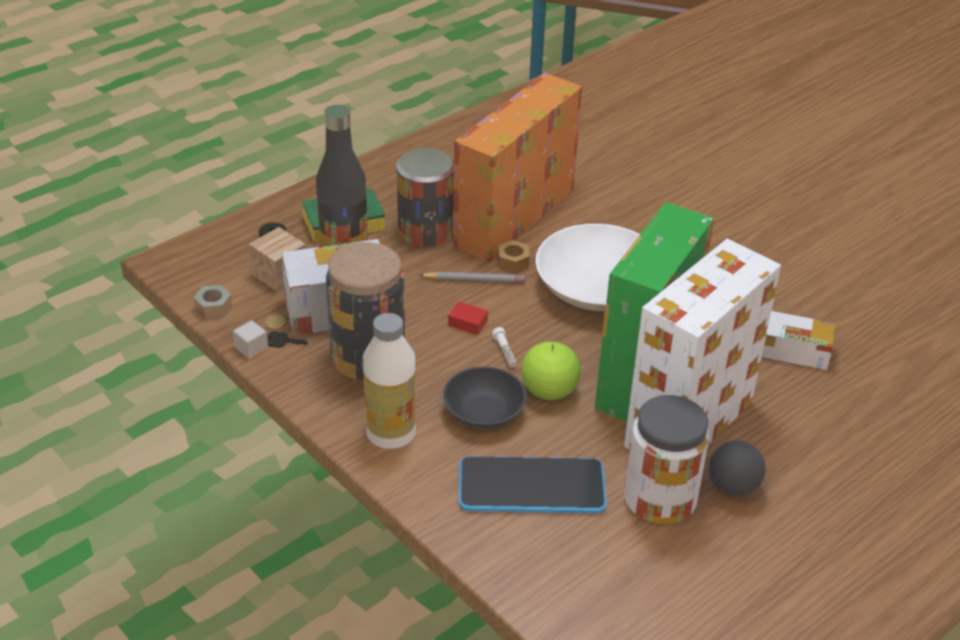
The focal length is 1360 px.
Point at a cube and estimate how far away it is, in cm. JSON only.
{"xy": [250, 339], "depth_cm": 156.8}
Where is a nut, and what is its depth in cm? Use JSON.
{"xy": [513, 257], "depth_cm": 170.8}
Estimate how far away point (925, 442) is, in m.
1.505
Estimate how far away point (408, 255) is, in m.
1.739
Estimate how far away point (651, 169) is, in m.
1.901
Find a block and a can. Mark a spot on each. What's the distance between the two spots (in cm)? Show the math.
Block: pixel (468, 318), depth ~ 162.2 cm
Can: pixel (425, 197), depth ~ 169.5 cm
Difference in the image plane ~ 16.1 cm
Depth difference = 169.5 - 162.2 = 7.3 cm
Distance = sqrt(difference in the image plane**2 + depth difference**2) = sqrt(16.1**2 + 7.3**2) = 17.7 cm
